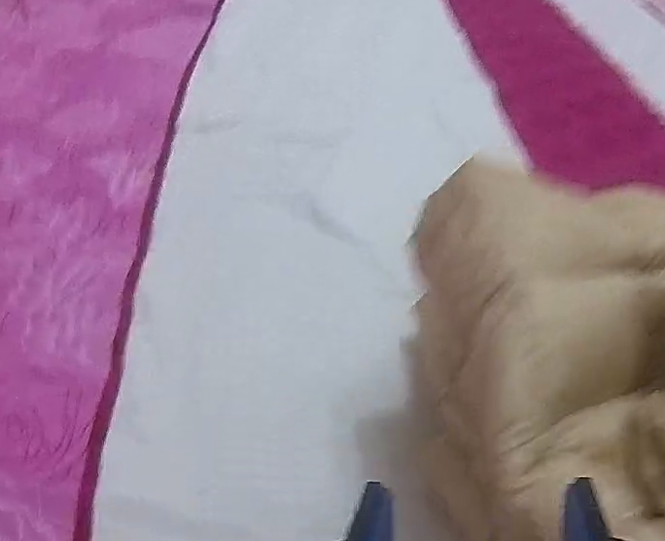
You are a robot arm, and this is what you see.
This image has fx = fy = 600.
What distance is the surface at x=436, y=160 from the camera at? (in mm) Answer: Depth: 448 millimeters.
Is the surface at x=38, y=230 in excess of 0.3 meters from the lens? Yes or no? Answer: Yes
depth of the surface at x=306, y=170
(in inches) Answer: The camera is 17 inches from the surface at x=306, y=170.
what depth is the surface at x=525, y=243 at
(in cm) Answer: It's 19 centimeters away.
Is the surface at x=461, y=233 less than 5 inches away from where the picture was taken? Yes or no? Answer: No
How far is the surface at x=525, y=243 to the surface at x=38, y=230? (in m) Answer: 0.33 meters
